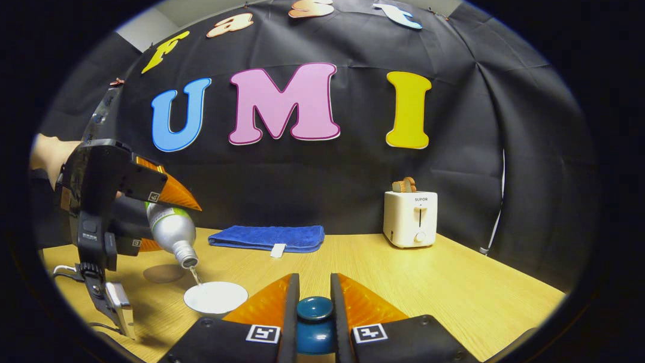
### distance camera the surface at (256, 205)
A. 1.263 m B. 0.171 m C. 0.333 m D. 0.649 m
D

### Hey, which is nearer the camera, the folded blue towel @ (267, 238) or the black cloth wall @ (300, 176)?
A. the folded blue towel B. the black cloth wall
A

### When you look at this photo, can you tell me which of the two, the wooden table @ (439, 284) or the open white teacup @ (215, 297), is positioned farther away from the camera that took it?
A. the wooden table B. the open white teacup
A

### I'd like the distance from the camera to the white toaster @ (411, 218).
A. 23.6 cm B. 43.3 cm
B

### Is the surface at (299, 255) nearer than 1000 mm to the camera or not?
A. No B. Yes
B

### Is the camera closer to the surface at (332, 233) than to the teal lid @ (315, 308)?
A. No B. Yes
A

